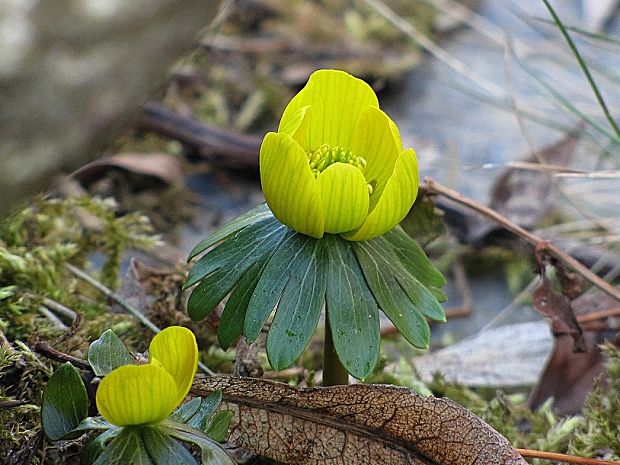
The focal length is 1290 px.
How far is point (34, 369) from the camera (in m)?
0.247
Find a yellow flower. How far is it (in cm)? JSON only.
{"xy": [338, 162], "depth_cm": 22.4}
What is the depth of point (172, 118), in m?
0.432
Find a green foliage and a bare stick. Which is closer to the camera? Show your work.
Green foliage: at (314, 285), depth ≈ 22.0 cm
Bare stick: at (123, 305), depth ≈ 28.2 cm
Compare the depths: 22.0 < 28.2
Closer to the camera: green foliage
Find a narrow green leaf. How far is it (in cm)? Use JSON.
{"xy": [351, 310], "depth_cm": 22.0}
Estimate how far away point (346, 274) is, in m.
0.223
